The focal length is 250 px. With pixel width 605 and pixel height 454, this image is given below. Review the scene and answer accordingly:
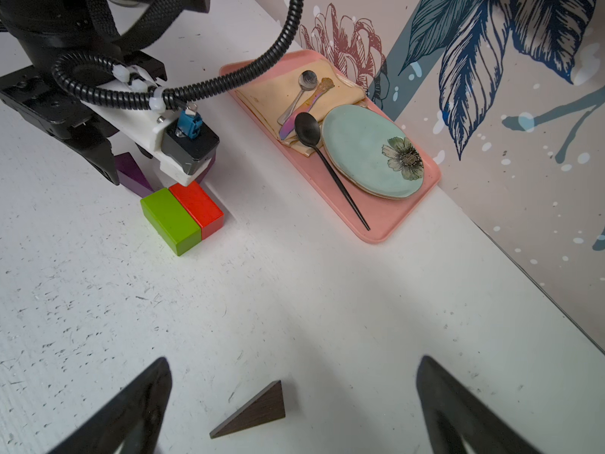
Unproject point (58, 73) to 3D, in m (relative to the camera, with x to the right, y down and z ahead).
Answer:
(-0.157, -0.091, 0.157)

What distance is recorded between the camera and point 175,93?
6.29 inches

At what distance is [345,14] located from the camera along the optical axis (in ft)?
1.69

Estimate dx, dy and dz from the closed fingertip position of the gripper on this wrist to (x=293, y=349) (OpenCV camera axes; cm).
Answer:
(-0.8, 7.0, 17.3)

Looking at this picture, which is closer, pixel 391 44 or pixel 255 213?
pixel 255 213

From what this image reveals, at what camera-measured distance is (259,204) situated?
0.34 m

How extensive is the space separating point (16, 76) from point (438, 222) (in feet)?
1.73

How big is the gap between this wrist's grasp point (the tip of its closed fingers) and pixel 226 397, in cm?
17.8

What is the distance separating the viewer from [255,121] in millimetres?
406

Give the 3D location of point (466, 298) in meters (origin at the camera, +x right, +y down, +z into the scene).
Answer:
(0.243, 0.099, 0.386)

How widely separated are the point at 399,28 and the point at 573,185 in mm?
372

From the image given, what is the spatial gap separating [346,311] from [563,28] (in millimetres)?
448

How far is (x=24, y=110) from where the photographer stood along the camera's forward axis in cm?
17.6

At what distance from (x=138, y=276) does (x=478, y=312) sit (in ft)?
1.46

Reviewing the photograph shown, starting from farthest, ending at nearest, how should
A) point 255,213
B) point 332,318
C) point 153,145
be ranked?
point 255,213, point 332,318, point 153,145

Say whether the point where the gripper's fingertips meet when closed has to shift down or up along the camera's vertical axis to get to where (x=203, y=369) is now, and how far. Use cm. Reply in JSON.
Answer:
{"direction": "down", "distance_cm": 7.3}

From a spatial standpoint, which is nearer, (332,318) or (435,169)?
(332,318)

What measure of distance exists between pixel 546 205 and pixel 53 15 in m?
0.63

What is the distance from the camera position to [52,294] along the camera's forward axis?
22.0cm

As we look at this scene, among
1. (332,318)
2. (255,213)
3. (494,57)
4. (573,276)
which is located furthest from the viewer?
(573,276)

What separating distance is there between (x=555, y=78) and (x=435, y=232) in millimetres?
253

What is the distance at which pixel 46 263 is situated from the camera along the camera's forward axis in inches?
9.00

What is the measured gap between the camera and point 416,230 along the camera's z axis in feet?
1.37

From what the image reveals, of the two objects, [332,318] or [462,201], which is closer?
[332,318]

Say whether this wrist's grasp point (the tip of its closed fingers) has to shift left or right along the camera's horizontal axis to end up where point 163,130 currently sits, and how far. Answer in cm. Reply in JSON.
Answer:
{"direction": "left", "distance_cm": 10.0}

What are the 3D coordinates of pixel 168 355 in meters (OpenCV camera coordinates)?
(-0.122, 0.109, 0.229)

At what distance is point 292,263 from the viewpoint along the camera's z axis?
1.032 ft
